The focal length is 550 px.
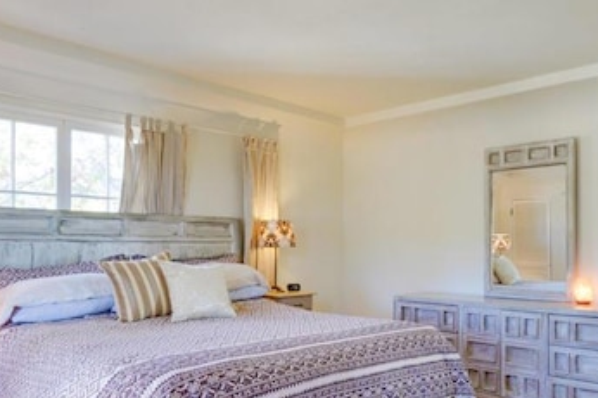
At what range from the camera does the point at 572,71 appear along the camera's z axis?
13.5 ft

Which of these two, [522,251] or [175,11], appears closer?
[175,11]

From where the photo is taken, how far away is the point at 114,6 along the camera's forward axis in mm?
3361

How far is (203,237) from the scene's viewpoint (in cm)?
461

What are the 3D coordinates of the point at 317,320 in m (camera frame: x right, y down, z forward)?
(0.11, 0.72, 3.16)

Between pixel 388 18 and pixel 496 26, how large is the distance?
70cm

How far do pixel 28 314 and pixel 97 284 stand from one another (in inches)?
15.6

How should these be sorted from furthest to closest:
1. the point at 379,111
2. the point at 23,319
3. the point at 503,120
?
the point at 379,111 → the point at 503,120 → the point at 23,319

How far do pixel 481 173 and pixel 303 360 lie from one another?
307 cm

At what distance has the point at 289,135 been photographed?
5.41 meters

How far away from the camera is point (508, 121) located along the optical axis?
15.1ft

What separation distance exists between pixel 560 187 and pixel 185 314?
9.83 ft

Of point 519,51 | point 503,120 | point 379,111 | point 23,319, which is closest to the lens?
point 23,319

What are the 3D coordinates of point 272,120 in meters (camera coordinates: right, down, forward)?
(-0.23, -0.73, 5.27)

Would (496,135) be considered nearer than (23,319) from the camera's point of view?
No

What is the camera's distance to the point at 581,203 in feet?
13.5

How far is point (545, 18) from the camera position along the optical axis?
3.25 m

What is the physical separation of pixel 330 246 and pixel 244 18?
284cm

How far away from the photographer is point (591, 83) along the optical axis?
4070mm

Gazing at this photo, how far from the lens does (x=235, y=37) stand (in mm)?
3756

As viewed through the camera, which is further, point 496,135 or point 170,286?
point 496,135

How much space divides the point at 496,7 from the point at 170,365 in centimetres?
260

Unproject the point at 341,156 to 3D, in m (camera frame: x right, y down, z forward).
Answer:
(0.47, -0.44, 5.91)
